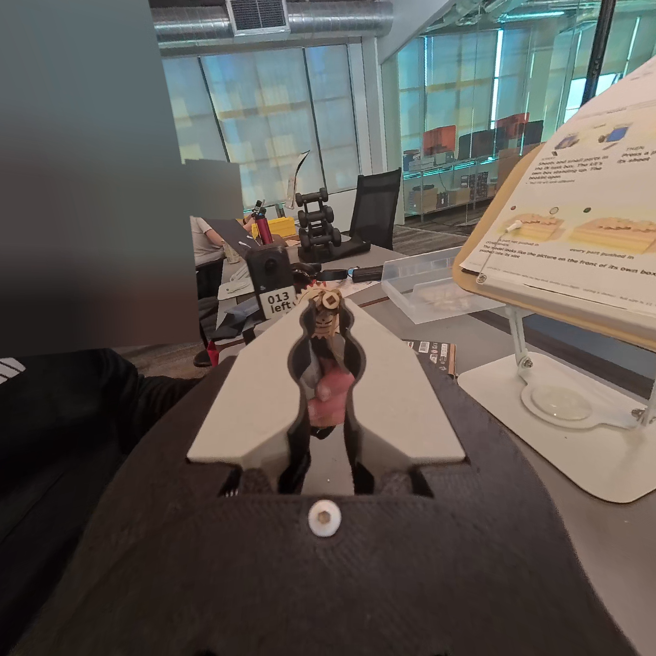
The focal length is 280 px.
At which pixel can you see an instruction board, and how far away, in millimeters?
(575, 220), 315 millimeters

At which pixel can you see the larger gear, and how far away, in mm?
[308, 289], 159 mm

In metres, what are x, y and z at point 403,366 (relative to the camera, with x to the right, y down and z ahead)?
(0.025, 0.012, 0.090)

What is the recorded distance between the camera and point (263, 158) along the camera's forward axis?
15.115 ft

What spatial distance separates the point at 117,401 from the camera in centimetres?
32.2

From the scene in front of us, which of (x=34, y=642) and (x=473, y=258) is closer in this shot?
(x=34, y=642)

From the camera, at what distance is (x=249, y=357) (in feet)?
0.306

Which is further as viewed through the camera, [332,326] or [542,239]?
[542,239]

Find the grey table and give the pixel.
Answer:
(490, 340)

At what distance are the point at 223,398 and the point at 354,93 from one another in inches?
235.38

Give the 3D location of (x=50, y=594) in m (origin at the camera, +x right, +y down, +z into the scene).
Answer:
(-0.186, 0.178, 0.184)

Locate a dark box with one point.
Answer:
(435, 351)

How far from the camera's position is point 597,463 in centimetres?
30.2

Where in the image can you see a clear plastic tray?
(422, 284)

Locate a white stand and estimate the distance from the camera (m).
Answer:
[568,436], 0.334 m

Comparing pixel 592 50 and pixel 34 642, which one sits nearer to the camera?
pixel 34 642

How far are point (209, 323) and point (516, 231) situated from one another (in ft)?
8.436

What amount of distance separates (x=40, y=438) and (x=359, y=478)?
0.301 m

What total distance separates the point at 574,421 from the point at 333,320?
15.09 inches

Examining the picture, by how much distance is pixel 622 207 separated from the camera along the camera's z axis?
28.5 cm

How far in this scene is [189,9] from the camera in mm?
3110

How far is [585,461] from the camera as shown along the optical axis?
0.306 m

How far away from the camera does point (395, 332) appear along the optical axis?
625 mm
